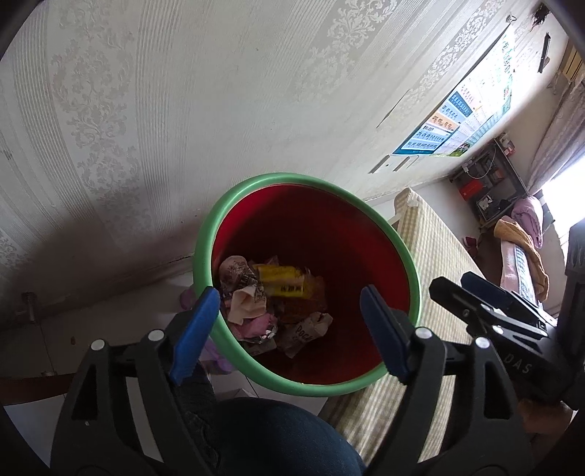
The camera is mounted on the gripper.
Query: Depth of the printed paper wad seen at 235,271 from the viewer (cm)? Round it. Answer in JSON.
Result: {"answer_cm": 28}
Query: Could you estimate how far the yellow wrapper seen at 283,278 is from the camera (cm)? Round it. Answer in JSON.
Result: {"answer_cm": 32}
Query: Say the depth of the surface at 360,134. I need it in cm. Round it. Answer in JSON.
Result: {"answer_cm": 42}
Query: Straight-line distance, the yellow wrapper seen at 283,278 to the printed paper wad seen at 235,271 (cm)? Round it. Answer in JSON.
Result: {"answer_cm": 7}
Query: The surface at 139,137 or the surface at 167,70: which one is farther away from the camera? Answer in JSON.
Result: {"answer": "surface at 139,137"}
